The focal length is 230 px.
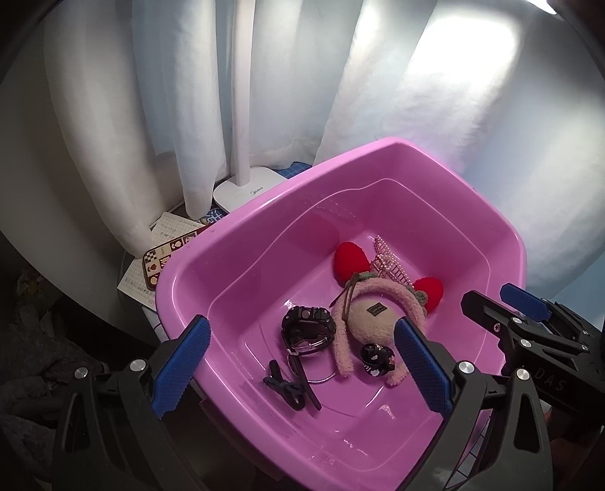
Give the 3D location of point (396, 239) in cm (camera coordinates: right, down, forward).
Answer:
(16.2, -2.4, 38.1)

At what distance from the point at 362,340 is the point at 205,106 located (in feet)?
1.189

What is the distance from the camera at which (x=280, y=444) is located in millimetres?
90

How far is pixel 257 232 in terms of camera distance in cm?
18.8

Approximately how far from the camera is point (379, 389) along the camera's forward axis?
0.267m

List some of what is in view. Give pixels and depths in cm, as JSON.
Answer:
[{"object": "tub", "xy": [242, 242], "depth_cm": 18.0}]

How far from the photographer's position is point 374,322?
0.873 ft

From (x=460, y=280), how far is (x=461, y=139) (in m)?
0.218

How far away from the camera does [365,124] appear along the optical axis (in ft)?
1.073

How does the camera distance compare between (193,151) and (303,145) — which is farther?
(303,145)

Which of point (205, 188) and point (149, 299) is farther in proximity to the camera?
point (205, 188)

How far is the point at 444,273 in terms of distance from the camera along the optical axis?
0.334 metres

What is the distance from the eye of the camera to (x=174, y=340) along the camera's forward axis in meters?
0.082

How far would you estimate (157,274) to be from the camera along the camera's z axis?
314 mm

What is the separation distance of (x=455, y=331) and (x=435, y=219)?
0.167 m

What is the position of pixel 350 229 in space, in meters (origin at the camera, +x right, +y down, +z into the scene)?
(0.075, -0.037, 0.358)

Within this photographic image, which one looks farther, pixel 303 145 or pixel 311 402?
pixel 303 145

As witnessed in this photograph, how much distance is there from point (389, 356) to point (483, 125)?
0.310m
